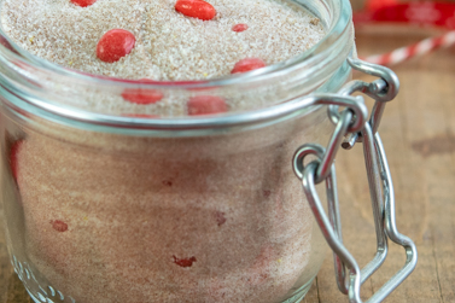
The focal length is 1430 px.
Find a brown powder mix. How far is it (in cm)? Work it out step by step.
Location: (153, 23)
Edge pixels: (1, 13), (322, 33)
Size in the image = √((322 - 1)² + (33 - 13)²) = 322 px
Actual size ≈ 7.0 cm
Distance = focal length · actual size / size in the image = 1430 · 7.0 / 322 = 31.1 cm
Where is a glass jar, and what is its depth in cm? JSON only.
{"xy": [163, 164], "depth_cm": 29.0}
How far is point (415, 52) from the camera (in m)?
0.44
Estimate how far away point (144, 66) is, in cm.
30.0
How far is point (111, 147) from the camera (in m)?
0.29
